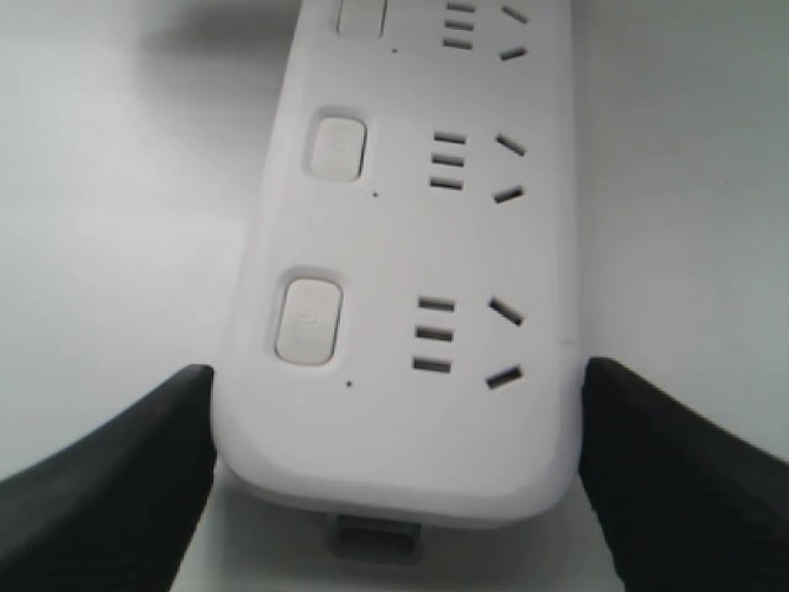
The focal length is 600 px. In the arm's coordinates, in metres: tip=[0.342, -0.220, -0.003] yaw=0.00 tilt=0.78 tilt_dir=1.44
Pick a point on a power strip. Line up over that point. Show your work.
Power strip: pixel (398, 376)
Going straight down, the gripper lands at: (400, 430)
Gap right in the picture ~ -0.002 m
Gap up in the picture ~ 0.008 m
Picture right, in the arm's axes = (cos(yaw), sin(yaw)) = (cos(0.00), sin(0.00)) = (1.000, 0.000)
Picture up, in the arm's axes = (-sin(yaw), cos(yaw)) = (0.000, 1.000)
Move = gap right * picture right + gap up * picture up = -0.002 * (1.000, 0.000) + 0.008 * (0.000, 1.000) = (-0.002, 0.008) m
New position = tip + move = (0.342, -0.220) + (-0.002, 0.008) = (0.340, -0.212) m
Length of the move = sqrt((-0.002)**2 + 0.008**2) = 0.008 m
Lined up already (within 0.02 m)? 0.008 < 0.02, so yes
